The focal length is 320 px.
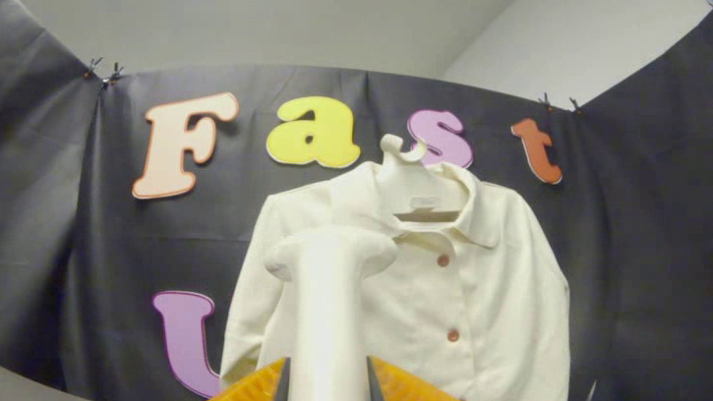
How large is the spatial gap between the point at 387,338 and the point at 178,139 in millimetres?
727

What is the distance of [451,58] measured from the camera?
2.472 m

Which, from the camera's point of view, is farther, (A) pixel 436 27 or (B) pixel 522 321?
(A) pixel 436 27

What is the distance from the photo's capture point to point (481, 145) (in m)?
0.957

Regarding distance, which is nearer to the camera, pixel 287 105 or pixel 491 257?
pixel 491 257

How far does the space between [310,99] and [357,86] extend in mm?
176

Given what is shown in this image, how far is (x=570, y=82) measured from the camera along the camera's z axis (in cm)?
127.7

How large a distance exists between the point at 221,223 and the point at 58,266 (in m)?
0.409

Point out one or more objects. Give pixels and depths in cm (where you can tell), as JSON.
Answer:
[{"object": "cream shirt", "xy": [473, 308], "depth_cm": 33.4}, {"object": "white hanger", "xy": [412, 185]}, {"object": "white garment steamer", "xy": [330, 327]}]

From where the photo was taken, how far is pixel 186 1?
1435mm

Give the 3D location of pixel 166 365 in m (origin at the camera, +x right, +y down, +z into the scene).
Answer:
(-0.408, 0.406, 0.521)

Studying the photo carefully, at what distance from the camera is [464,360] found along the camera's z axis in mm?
297

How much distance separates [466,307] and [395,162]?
9.11 inches

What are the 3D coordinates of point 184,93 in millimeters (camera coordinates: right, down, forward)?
(-492, -369, 798)

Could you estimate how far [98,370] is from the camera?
436 millimetres

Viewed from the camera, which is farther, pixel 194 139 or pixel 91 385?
pixel 194 139

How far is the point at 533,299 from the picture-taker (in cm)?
35.7

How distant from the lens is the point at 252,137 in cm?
77.8
